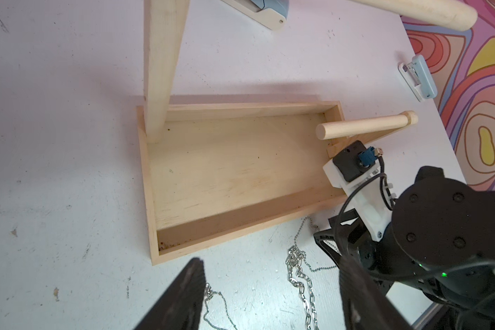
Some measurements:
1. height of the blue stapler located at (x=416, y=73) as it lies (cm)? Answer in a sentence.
Its top is 4.9 cm up.
